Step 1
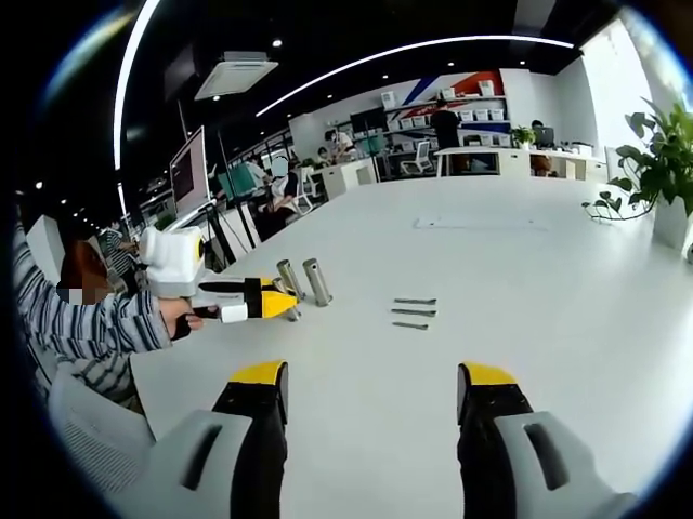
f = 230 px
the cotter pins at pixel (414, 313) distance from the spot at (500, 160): 273 centimeters
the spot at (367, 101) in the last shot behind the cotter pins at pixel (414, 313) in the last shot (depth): 428 centimeters
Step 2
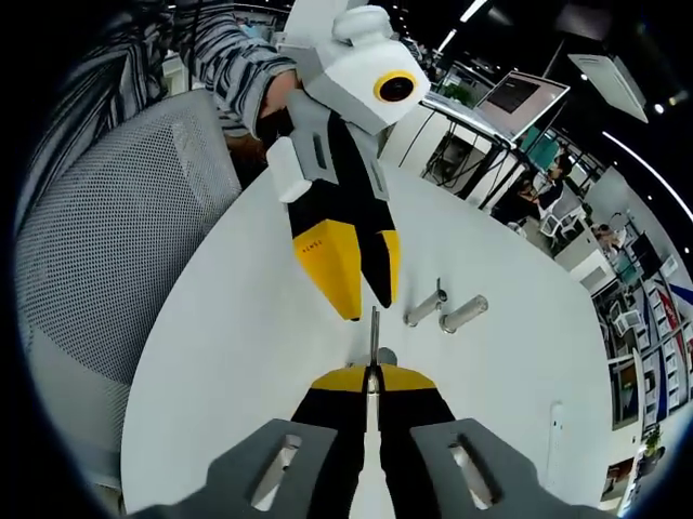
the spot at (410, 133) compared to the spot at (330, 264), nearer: The spot at (330, 264)
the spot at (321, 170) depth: 11 centimeters
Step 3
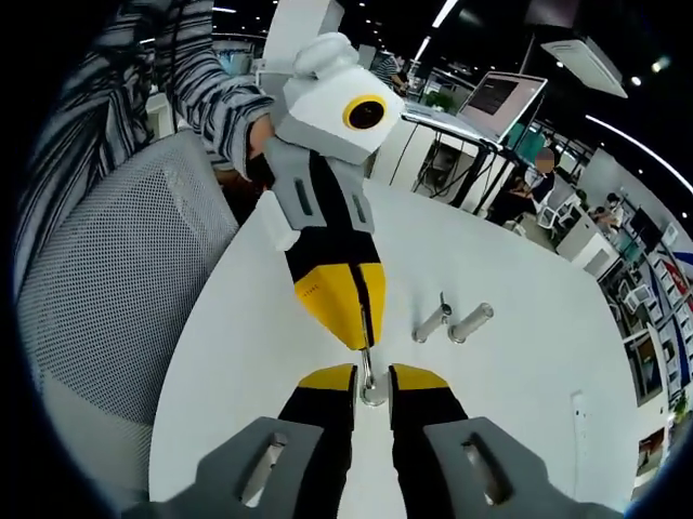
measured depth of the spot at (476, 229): 45 centimeters
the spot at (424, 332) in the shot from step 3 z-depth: 23 centimeters
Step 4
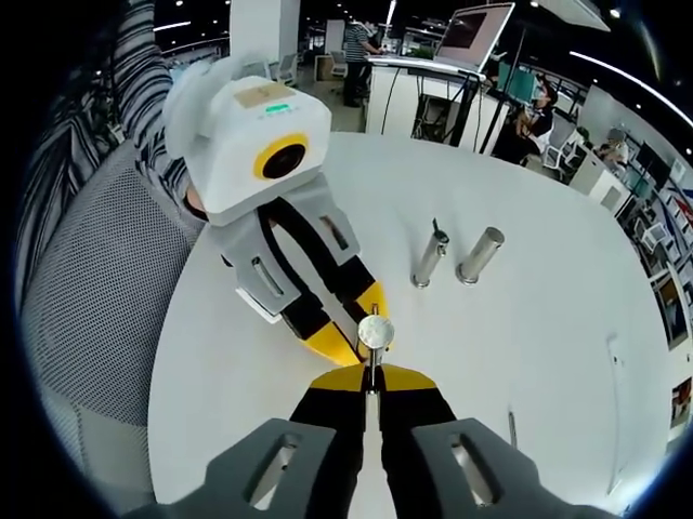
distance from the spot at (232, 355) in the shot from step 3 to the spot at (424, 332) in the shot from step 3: 20 centimeters
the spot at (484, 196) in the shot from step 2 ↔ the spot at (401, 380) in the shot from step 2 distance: 213 centimeters
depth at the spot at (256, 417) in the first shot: 8 centimeters
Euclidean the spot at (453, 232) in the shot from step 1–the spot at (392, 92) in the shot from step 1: 560 centimeters
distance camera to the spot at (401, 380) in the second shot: 9 centimeters
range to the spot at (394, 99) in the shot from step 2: 12 centimeters
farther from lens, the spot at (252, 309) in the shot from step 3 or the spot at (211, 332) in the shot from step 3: The spot at (252, 309) in the shot from step 3
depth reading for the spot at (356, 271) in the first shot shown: 37 centimeters
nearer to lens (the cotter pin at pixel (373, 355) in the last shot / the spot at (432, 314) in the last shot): The cotter pin at pixel (373, 355) in the last shot
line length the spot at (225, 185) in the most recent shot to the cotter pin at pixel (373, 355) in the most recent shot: 11 centimeters
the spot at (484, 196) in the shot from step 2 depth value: 179 centimeters
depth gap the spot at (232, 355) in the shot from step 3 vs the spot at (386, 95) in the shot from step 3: 7 centimeters
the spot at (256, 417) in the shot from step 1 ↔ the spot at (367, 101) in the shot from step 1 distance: 601 centimeters
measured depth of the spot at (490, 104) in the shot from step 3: 45 centimeters
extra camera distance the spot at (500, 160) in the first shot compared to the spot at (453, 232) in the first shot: 169 centimeters
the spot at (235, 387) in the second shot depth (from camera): 15 centimeters
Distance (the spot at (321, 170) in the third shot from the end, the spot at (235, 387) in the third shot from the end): 18 centimeters
